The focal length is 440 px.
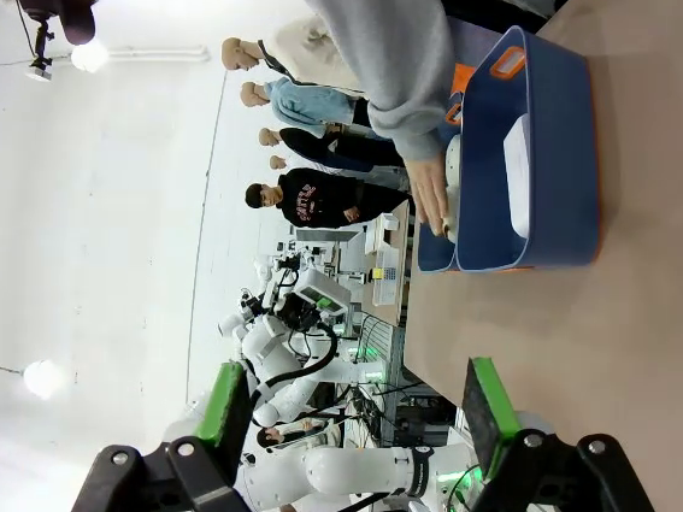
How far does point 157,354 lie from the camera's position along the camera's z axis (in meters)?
4.17

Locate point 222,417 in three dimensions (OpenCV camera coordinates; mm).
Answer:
(-35, 47, 119)

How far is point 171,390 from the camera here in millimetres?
4164

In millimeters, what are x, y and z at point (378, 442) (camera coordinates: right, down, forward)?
(187, 935, 2048)

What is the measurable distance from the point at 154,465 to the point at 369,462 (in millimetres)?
901

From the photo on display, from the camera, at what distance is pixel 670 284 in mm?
294

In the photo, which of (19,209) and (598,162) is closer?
(598,162)

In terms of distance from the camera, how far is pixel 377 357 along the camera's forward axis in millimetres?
2304

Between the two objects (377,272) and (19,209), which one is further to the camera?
(19,209)

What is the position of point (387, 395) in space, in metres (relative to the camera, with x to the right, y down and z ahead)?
(0.217, 0.663, 1.993)

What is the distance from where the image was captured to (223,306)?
4390mm

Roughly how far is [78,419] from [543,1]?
199.00 inches

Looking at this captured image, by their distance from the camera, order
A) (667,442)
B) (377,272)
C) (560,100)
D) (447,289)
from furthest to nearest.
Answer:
(377,272)
(447,289)
(560,100)
(667,442)

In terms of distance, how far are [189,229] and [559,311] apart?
14.186 feet

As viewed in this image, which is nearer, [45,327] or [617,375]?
[617,375]

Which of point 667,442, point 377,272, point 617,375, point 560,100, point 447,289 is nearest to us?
point 667,442

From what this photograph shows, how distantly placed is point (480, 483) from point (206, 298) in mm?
3876

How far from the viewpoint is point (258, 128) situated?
4612 mm

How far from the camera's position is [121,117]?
426.0 centimetres

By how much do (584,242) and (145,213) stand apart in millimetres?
4525

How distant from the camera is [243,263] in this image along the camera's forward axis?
4.48 metres

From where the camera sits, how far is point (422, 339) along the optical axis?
3.342ft

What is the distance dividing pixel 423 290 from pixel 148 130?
4.26 metres
